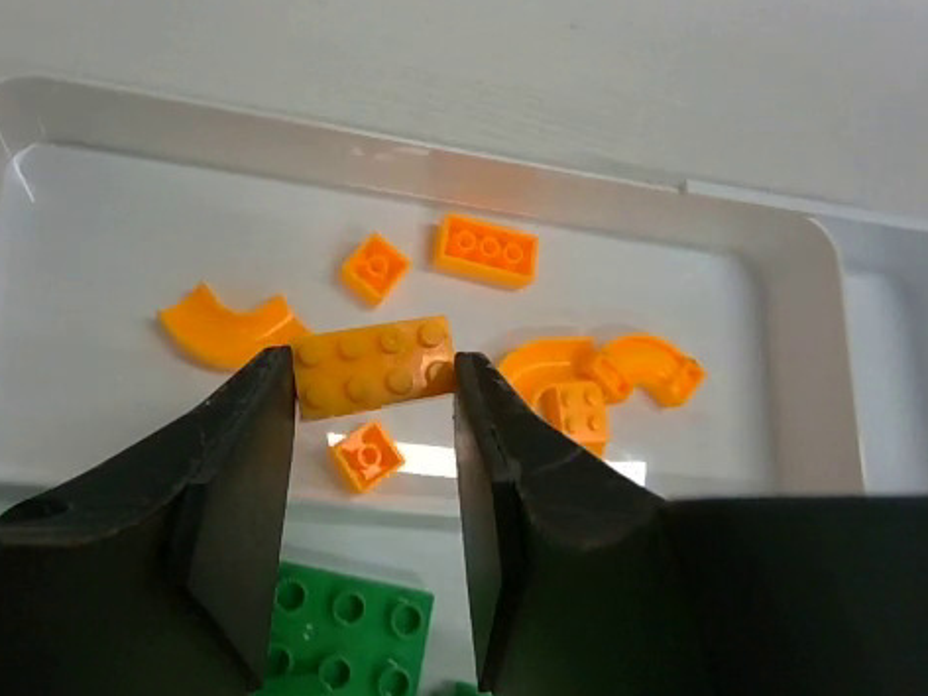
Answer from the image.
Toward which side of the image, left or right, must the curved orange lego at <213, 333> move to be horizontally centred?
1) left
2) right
2) right
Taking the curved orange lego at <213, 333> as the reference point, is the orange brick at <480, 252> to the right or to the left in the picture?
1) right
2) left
1) right
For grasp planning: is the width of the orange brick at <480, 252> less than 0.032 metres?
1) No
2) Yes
2) Yes
